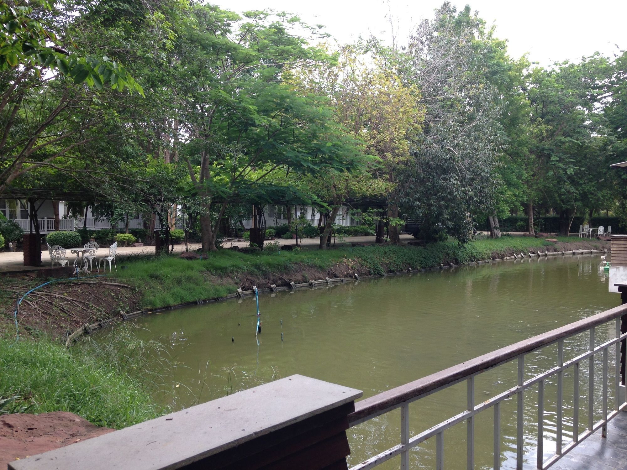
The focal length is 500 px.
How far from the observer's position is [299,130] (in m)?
15.8

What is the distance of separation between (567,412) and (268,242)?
19.5 metres

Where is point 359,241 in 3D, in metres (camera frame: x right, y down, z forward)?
(2.67, 0.37, 28.64)

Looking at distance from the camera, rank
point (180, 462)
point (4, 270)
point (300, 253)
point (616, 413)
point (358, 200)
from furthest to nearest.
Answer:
point (358, 200) → point (300, 253) → point (4, 270) → point (616, 413) → point (180, 462)

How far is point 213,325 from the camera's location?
11.4 m

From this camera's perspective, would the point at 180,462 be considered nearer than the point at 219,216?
Yes

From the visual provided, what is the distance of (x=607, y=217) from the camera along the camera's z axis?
3991cm

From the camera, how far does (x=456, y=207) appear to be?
22.1m

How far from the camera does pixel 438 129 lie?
21688mm

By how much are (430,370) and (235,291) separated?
8079mm

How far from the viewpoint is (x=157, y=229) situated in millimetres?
27312

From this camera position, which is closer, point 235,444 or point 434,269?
point 235,444

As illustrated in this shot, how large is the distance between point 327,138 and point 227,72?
3.73 metres

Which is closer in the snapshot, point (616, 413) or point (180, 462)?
point (180, 462)

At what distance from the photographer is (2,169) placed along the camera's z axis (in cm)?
1073

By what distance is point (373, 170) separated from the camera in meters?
22.0

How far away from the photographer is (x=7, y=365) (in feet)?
17.6

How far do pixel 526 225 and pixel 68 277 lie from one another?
36.2 metres

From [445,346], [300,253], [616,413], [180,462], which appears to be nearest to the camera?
[180,462]

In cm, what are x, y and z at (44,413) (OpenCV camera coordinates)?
(-219, 145, 403)

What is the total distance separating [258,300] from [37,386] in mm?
8638

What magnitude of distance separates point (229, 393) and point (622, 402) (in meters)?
4.74

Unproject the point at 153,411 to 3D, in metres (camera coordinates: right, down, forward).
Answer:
(-1.66, 1.83, 5.14)
